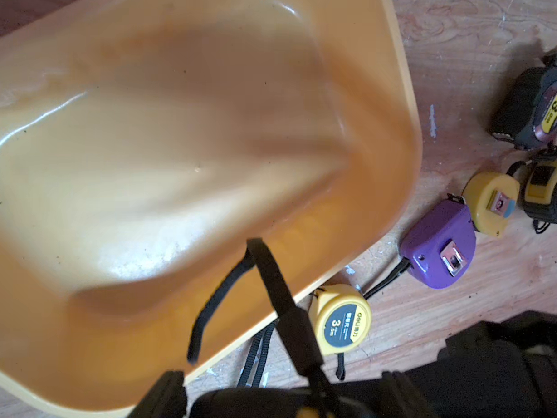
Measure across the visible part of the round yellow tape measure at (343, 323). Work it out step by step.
Actual size ≈ 5.9 cm
Edge pixels: (332, 285), (351, 349)
Size in pixels = √((351 - 332)² + (349 - 285)²) = 67 px
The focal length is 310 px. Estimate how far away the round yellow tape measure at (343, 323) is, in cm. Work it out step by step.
Depth = focal length · actual size / size in pixels = 310 · 5.9 / 67 = 27.3 cm
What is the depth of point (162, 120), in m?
0.188
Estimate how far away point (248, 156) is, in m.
0.214
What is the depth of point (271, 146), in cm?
21.9
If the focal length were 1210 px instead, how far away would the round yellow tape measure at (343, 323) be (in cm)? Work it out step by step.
Depth = focal length · actual size / size in pixels = 1210 · 5.9 / 67 = 106.6 cm
